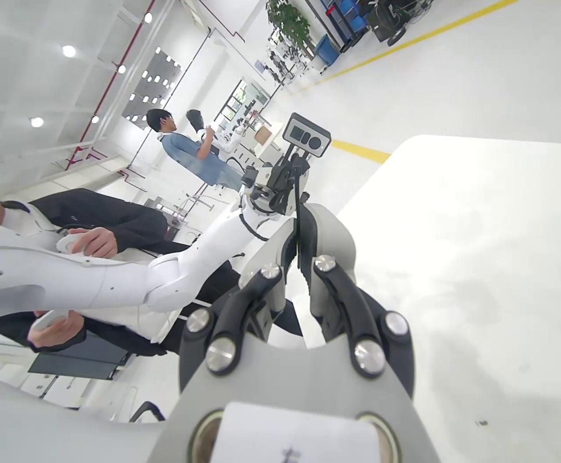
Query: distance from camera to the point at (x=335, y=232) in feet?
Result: About 0.3 ft.
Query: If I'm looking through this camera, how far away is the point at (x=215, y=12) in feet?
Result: About 16.6 ft.
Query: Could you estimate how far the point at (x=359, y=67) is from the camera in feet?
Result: About 10.7 ft.
